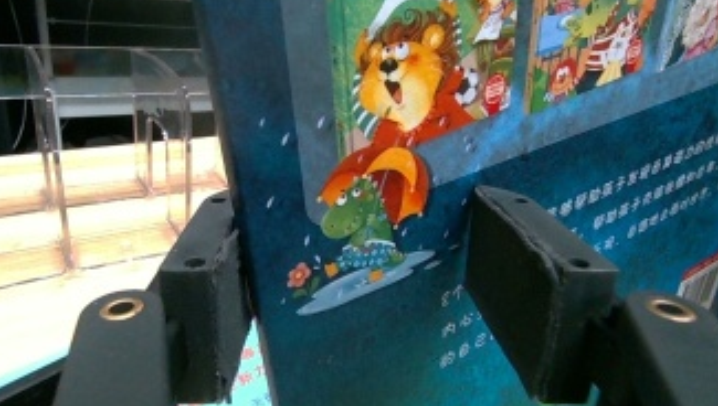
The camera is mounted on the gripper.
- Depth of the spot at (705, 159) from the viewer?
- The z-distance from the camera to the spot at (705, 159) is 18.0 cm.
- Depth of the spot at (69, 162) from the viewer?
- The z-distance from the camera to the spot at (69, 162) is 44.7 cm.
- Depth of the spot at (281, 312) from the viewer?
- The z-distance from the camera to the spot at (281, 312) is 8.8 cm.
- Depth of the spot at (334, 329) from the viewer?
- The z-distance from the camera to the spot at (334, 329) is 9.6 cm.
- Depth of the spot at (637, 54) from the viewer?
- The z-distance from the camera to the spot at (637, 54) is 11.8 cm.
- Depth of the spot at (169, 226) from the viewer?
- The z-distance from the camera to the spot at (169, 226) is 36.7 cm.
